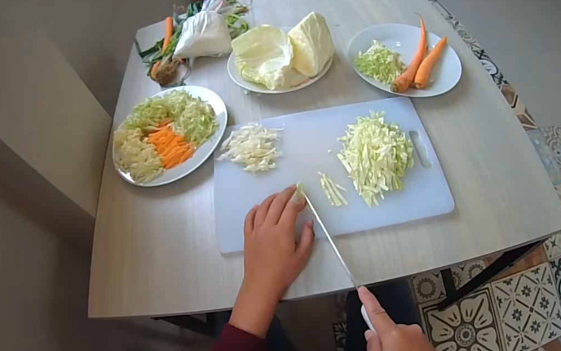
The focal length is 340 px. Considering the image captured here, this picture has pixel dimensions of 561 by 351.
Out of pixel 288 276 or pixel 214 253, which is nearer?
pixel 288 276

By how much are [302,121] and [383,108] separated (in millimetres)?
144

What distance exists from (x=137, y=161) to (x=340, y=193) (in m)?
0.340

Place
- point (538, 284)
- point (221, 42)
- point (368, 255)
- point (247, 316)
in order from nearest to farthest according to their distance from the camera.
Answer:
point (247, 316), point (368, 255), point (221, 42), point (538, 284)

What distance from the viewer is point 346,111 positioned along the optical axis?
567mm

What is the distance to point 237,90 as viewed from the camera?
649mm

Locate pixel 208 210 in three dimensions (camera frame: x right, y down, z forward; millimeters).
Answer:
(-110, 53, 512)

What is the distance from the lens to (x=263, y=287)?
0.403 m

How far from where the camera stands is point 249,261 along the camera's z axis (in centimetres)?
43.3

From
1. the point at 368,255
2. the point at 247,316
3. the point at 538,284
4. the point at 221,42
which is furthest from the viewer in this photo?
the point at 538,284

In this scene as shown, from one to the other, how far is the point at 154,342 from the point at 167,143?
0.612 m

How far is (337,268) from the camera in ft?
1.444

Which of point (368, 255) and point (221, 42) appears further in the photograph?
point (221, 42)

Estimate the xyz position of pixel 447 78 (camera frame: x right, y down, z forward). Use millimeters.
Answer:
(320, -189, 578)

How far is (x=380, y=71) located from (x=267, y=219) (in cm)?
34.5

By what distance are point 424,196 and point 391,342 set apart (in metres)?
0.235

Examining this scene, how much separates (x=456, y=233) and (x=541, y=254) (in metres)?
1.017

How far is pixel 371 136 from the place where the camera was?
498 mm

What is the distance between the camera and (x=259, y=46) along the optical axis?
0.636 metres

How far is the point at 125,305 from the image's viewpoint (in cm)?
45.1

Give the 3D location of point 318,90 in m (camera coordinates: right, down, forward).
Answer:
(0.071, -0.158, 0.619)

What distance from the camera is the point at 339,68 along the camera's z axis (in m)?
0.637

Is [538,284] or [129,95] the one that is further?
[538,284]
